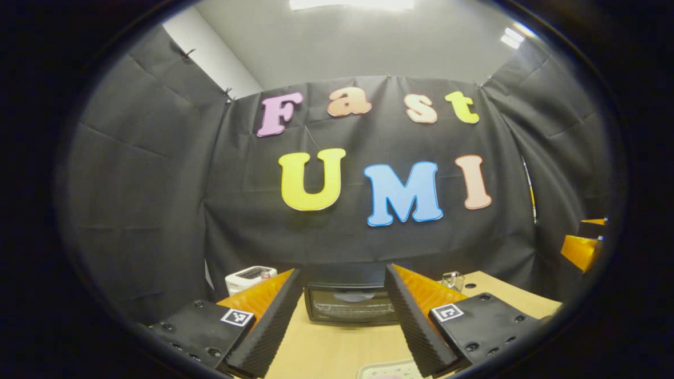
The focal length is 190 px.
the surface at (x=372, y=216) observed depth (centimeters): 83.6
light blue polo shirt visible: NO.
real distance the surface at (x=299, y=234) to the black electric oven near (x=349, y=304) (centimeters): 47.6
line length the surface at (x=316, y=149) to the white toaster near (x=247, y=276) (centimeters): 77.7
